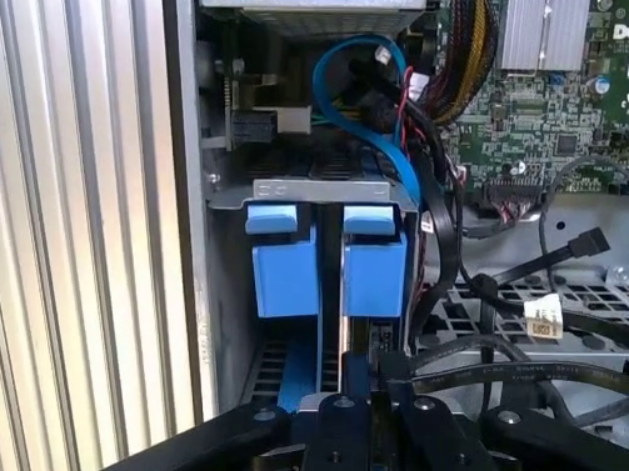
Tell me how wide the white tag near (542, 312) is.
About 1.3 cm.
